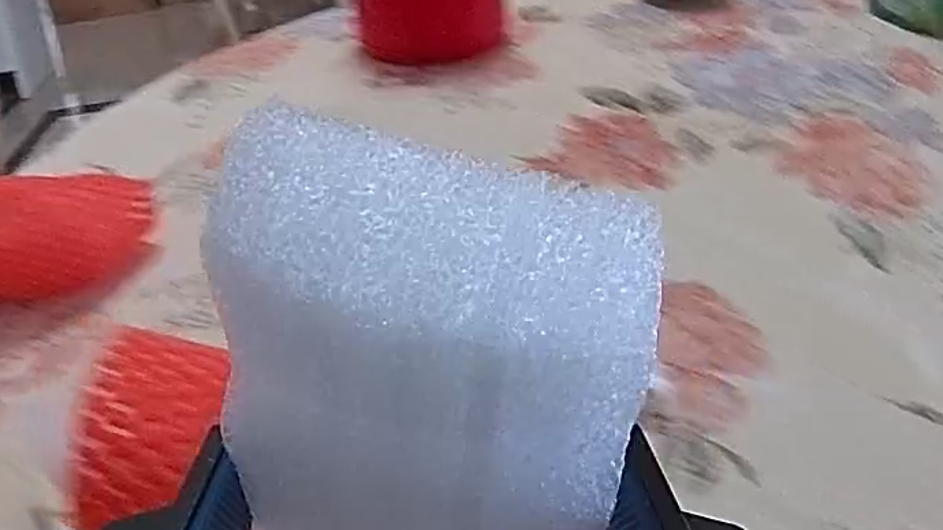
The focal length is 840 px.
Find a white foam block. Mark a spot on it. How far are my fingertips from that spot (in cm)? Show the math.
Where the fingertips would meet: at (430, 474), depth ≈ 12.9 cm
White foam block: at (436, 323), depth ≈ 8.8 cm
Forward = object depth - fingertip depth = 8.8 - 12.9 = -4.1 cm
Right of the fingertips ≈ 0.0 cm
Down from the fingertips ≈ -2.8 cm
Straight-line distance = √(forward² + right² + down²) = √((-4.1)² + 0.0² + (-2.8)²) = 5.0 cm
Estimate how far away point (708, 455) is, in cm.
32.1
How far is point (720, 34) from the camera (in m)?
0.720
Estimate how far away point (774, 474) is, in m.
0.308
